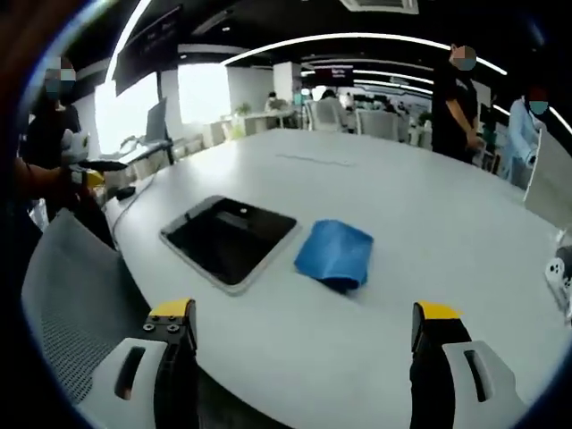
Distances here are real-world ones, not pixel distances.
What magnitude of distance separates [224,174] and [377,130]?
1765 millimetres

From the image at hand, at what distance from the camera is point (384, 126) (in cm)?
161.0

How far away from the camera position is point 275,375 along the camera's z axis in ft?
0.413

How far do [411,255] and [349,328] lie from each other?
15.0 centimetres

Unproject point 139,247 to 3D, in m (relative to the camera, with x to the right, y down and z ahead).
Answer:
(-0.299, 0.054, 0.267)

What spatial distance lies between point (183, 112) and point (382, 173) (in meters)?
5.318

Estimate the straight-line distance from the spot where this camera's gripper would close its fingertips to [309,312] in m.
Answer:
0.072

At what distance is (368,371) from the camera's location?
0.400 feet

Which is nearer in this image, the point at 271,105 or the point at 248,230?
the point at 248,230

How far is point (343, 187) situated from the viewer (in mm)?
425

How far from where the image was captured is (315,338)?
0.519 ft

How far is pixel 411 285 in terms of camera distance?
0.197 m

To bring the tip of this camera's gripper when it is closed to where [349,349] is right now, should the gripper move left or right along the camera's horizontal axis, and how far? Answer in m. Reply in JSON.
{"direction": "right", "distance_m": 0.041}

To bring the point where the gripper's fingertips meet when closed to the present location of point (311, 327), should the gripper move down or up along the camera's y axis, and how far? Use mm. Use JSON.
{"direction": "down", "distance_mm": 55}

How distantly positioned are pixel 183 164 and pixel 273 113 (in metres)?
3.969

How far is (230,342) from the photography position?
0.499ft

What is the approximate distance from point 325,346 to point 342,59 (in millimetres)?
6800

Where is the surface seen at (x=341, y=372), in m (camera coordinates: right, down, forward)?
(0.042, 0.139, 0.125)

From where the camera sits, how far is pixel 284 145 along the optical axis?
0.802 m

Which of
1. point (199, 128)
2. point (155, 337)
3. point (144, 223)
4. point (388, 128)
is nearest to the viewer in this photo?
point (155, 337)

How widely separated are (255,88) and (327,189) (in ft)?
21.506

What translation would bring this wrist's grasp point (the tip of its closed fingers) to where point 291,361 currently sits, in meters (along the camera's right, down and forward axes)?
(-0.015, 0.077, 0.011)

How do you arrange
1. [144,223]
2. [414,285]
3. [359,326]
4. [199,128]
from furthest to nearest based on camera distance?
[199,128], [144,223], [414,285], [359,326]

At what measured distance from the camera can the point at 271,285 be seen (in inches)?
8.44

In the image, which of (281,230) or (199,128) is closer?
(281,230)

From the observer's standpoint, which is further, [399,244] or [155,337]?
[399,244]

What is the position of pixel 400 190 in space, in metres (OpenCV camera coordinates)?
(0.257, -0.069, 0.409)
